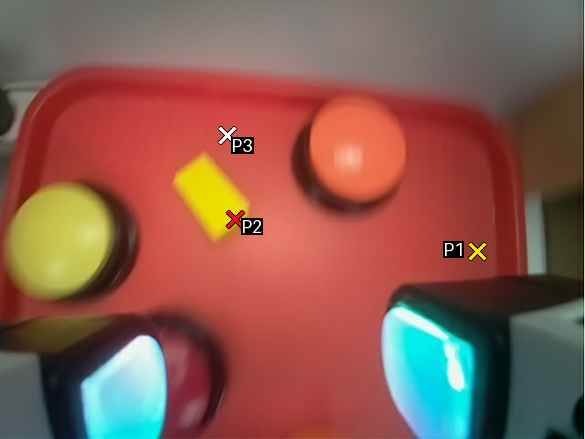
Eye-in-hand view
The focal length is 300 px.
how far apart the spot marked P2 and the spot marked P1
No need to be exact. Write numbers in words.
Eight inches.
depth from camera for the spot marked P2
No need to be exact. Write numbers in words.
Nine inches.
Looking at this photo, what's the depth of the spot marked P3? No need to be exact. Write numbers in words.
Ten inches.
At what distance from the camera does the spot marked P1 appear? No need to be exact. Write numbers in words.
Ten inches.
